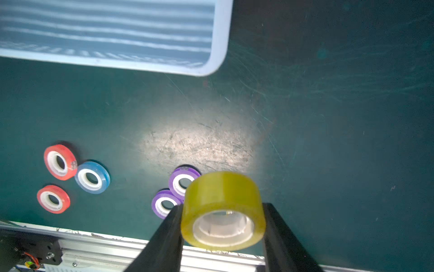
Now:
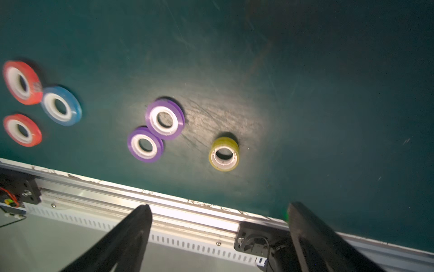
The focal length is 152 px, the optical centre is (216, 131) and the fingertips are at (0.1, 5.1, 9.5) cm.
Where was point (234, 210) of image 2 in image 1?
[251, 255]
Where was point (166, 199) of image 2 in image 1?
[186, 250]
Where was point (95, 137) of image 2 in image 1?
[121, 200]
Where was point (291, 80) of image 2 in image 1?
[292, 147]
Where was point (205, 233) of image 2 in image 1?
out of view
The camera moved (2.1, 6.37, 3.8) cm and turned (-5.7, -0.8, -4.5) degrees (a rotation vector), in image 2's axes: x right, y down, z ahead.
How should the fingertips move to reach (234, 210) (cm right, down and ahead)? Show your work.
Same point in image 1: (251, 255)
Lens distortion: small, but non-square pixels can throw off triangulation
Depth ≈ 26.9 cm
Right of the camera ≈ 3.3 cm
Down from the camera ≈ 13.0 cm
Offset = (right, down, depth) - fingertips = (3.3, 13.0, 26.9) - (0.1, 5.1, 9.5) = (3.2, 7.9, 17.4) cm
Is that point where the fingertips would close? no
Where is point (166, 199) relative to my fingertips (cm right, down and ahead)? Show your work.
Same point in image 1: (186, 250)
Lens distortion: small, but non-square pixels can throw off triangulation
Depth ≈ 27.8 cm
Right of the camera ≈ -9.0 cm
Down from the camera ≈ 11.6 cm
Offset = (right, down, depth) - fingertips = (-9.0, 11.6, 27.8) - (0.1, 5.1, 9.5) = (-9.1, 6.5, 18.3) cm
Is that point where the fingertips would close? no
